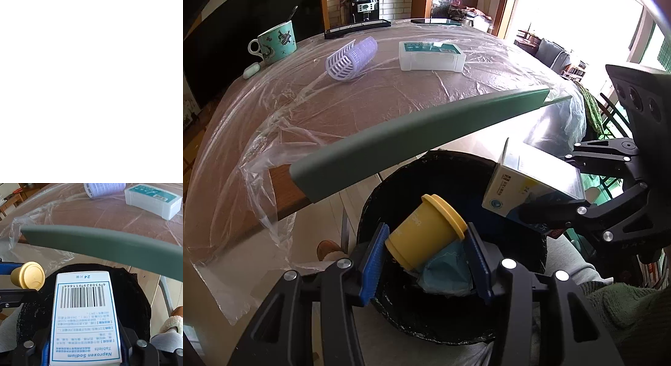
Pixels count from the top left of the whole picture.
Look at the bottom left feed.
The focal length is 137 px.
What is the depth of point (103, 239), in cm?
13.1
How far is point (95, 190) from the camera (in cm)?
19.3
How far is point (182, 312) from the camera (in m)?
0.59
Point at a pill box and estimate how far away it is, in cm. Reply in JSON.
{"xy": [85, 320], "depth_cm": 8.9}
